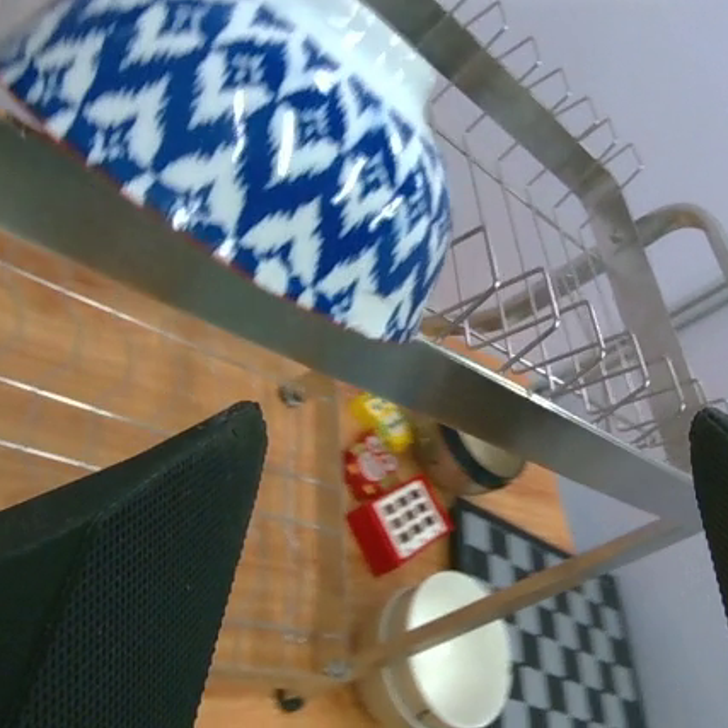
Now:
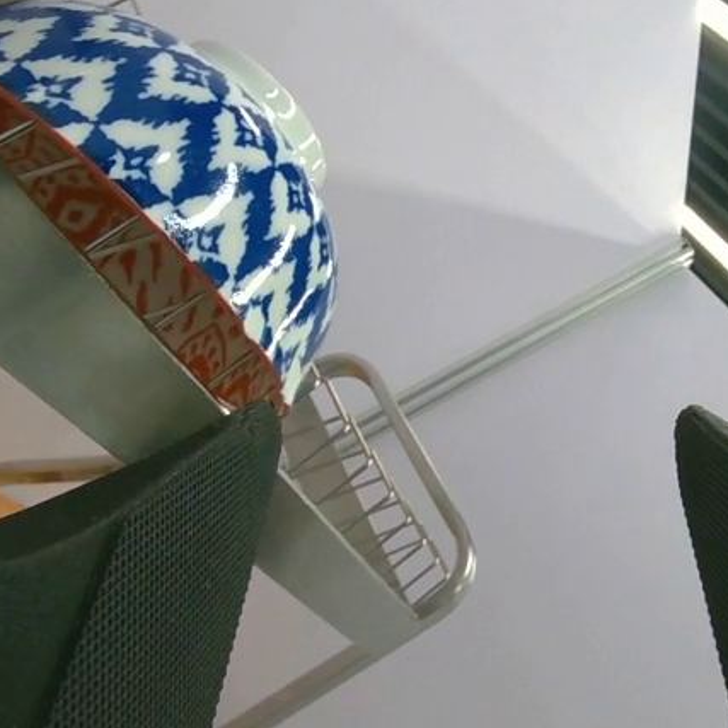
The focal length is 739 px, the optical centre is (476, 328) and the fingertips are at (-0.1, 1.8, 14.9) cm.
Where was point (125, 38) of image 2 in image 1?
[168, 44]
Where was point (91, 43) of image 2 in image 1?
[137, 65]
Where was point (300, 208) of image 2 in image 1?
[378, 187]
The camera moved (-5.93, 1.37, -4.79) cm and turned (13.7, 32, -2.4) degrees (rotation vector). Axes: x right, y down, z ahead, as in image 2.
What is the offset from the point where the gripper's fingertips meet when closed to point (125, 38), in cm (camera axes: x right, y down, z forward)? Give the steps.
Match in image 1: (168, 44)
Lens distortion: small
With the camera's turn undone = (168, 44) rotated by (-13.7, -32, 2.4) degrees = (-473, 112)
Shift in x = -473 - 125 = -598 px
Pixels from centre = -473 - 476 = -949 px
Depth = (focal length * move right - pixels from centre * move ahead) / shift = (739 * (-5.93) - (-949) * (-4.79)) / (-598) = (-4382.27 - 4545.71) / (-598) = -8927.98 / (-598) = 14.9 cm
Right of the camera = (x - centre x) * depth / focal length = (125 - 476) * 14.9 / 739 = -7.1 cm
Down from the camera = (y - centre y) * depth / focal length = (38 - 328) * 14.9 / 739 = -5.8 cm
From the fingertips = (right, down, depth) - fingertips = (-7.1, -5.8, 14.9) - (-0.1, 1.8, 14.9) = (-7.0, -7.6, 0.0) cm
Between the fingers? no
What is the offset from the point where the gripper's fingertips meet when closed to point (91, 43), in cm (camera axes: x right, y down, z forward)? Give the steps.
Match in image 1: (137, 65)
Lens distortion: small
With the camera's turn undone = (137, 65) rotated by (-13.7, -32, 2.4) degrees = (-552, 128)
Shift in x = -552 - 91 = -643 px
Pixels from centre = -552 - 476 = -1028 px
Depth = (focal length * move right - pixels from centre * move ahead) / shift = (739 * (-5.93) - (-1028) * (-4.79)) / (-643) = (-4382.27 - 4924.12) / (-643) = -9306.39 / (-643) = 14.5 cm
Right of the camera ≈ -7.7 cm
Down from the camera ≈ -5.7 cm
From the fingertips = (right, down, depth) - fingertips = (-7.7, -5.7, 14.5) - (-0.1, 1.8, 14.9) = (-7.6, -7.5, -0.4) cm
Between the fingers? no
